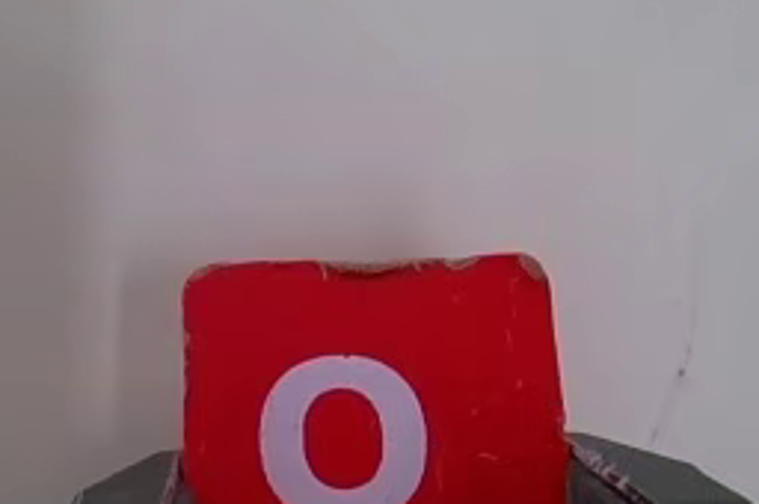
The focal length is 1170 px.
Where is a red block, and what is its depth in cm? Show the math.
Location: (372, 446)
Opposite edges: (184, 449), (563, 440)
Apparent span = √((563 − 184)² + (449 − 440)²) = 379 px
Actual span ≈ 3.1 cm
Distance from the camera = focal length × actual span ÷ apparent span = 1170 × 3.1 ÷ 379 = 9.6 cm
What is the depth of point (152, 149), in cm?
11.4
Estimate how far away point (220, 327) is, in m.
0.098
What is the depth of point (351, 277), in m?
0.098
